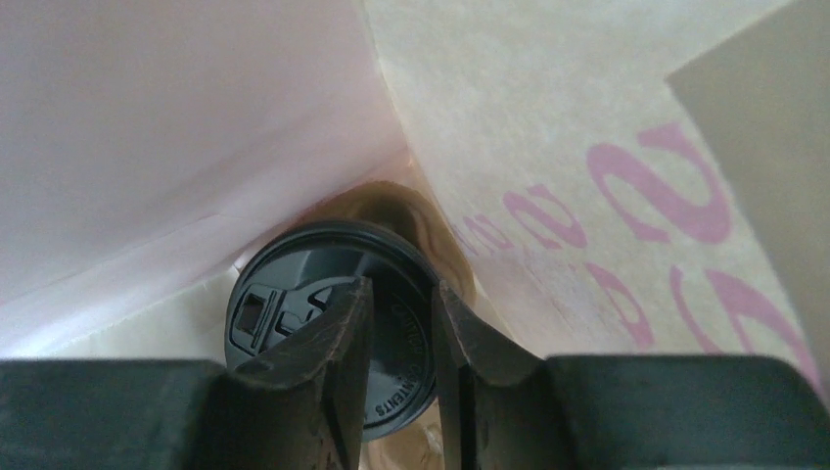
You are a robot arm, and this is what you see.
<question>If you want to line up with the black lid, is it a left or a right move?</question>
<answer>I'm going with left.</answer>
